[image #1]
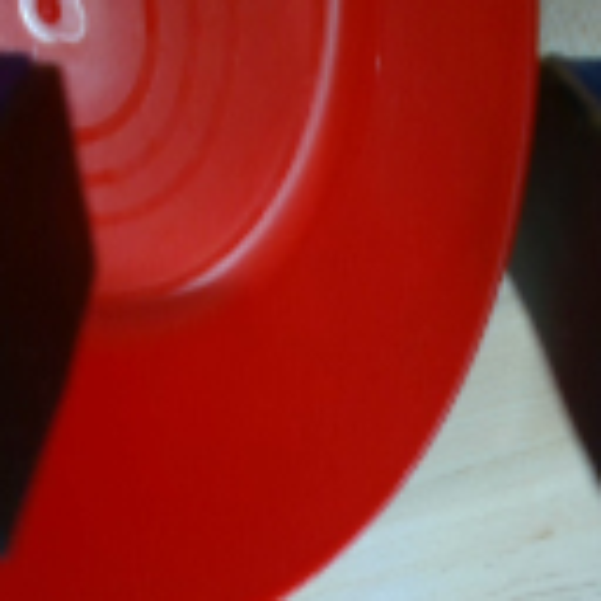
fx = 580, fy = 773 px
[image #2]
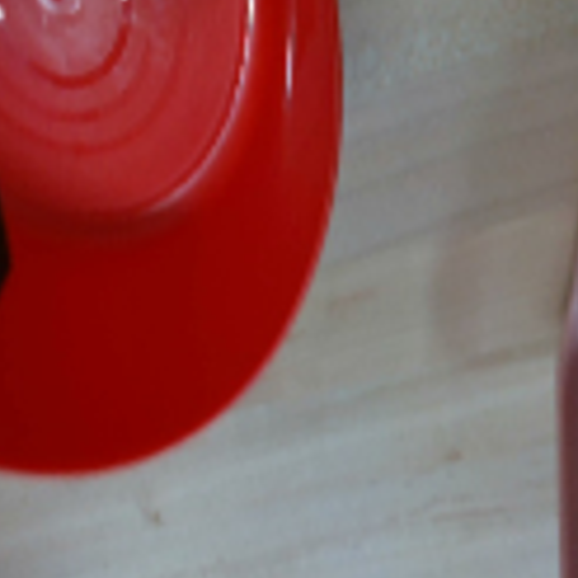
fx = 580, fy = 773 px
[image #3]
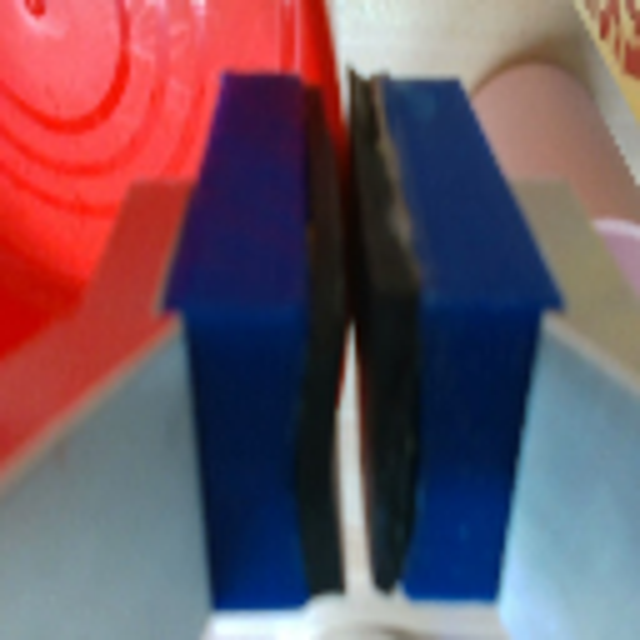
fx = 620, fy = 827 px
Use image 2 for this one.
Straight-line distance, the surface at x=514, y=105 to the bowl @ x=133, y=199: 99 millimetres.
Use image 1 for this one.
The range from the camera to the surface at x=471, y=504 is 185 millimetres.
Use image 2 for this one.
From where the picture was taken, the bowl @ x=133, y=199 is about 149 millimetres away.
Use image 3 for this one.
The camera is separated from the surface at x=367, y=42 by 281 millimetres.
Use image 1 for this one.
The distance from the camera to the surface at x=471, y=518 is 188 millimetres.
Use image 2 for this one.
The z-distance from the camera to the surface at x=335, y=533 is 226 millimetres.
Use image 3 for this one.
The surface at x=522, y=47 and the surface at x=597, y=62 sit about 35 millimetres from each other.
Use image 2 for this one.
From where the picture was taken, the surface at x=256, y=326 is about 124 millimetres away.
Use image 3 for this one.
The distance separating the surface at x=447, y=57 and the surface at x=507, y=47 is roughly 27 millimetres.
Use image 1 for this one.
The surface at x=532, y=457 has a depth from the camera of 177 millimetres.
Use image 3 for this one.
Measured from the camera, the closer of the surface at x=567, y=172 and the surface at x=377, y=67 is the surface at x=567, y=172.
